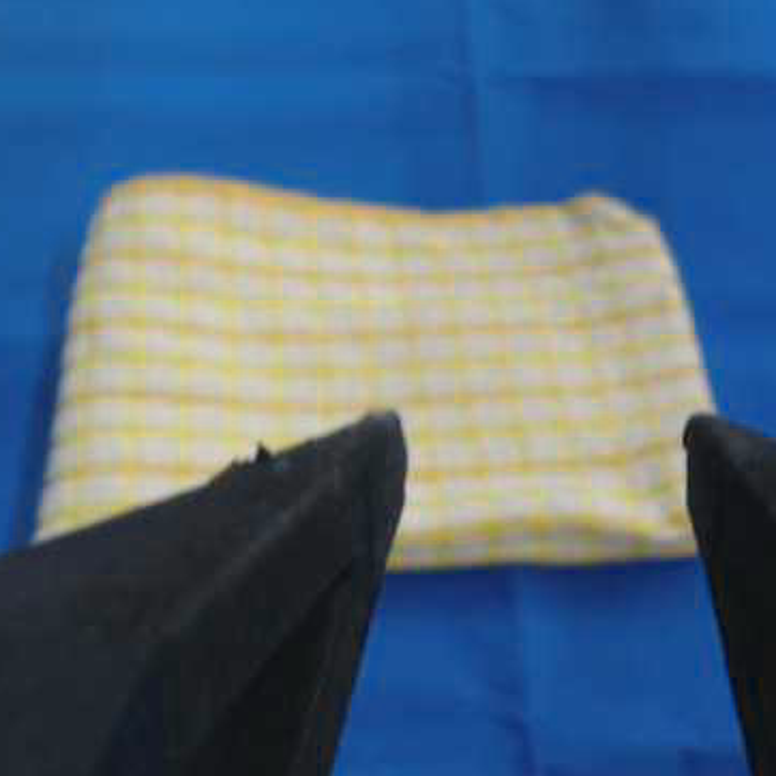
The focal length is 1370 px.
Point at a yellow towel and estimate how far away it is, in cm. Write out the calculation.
Position in the image: (245, 316)
Edge pixels: (66, 361), (708, 391)
Span in the image = sqrt((708 - 66)^2 + (391 - 361)^2) = 643 px
True span: about 18.7 cm
Depth = focal length * true span / span in the image = 1370 * 18.7 / 643 = 39.8 cm
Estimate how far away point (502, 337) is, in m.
0.422
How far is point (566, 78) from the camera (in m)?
0.520
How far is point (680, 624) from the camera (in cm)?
36.4
